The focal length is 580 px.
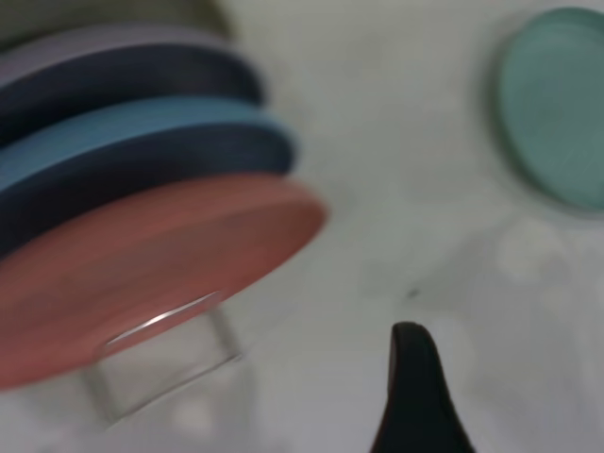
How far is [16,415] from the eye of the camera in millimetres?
352

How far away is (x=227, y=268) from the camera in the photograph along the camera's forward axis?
334mm

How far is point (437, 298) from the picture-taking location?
0.454 m

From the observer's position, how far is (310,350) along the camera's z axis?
1.362 feet

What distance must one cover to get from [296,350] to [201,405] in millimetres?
75

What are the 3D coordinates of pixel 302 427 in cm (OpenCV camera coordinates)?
(-0.4, 13.4, 40.0)

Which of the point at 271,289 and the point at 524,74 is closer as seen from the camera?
the point at 271,289

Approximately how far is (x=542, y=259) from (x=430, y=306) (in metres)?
0.115

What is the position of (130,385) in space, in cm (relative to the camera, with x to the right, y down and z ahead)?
(-11.4, 9.8, 37.5)

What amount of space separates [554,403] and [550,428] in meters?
0.020

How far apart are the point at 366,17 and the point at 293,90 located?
0.335 feet

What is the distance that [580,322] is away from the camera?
0.487 m

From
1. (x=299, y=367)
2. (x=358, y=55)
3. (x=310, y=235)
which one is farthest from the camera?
(x=358, y=55)

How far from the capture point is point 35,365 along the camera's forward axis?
323 millimetres

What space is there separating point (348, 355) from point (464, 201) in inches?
6.53

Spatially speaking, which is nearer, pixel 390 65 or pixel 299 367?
pixel 299 367

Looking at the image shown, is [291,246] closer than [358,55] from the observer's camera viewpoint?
Yes

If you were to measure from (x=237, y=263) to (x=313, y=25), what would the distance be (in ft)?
0.809

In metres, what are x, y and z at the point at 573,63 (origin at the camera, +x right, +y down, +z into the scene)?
(0.249, -0.160, 0.550)

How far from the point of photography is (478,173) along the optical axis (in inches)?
19.48

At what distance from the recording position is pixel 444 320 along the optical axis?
17.78 inches

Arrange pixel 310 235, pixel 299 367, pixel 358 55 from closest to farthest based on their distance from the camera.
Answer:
1. pixel 310 235
2. pixel 299 367
3. pixel 358 55

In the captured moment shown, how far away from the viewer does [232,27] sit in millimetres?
463
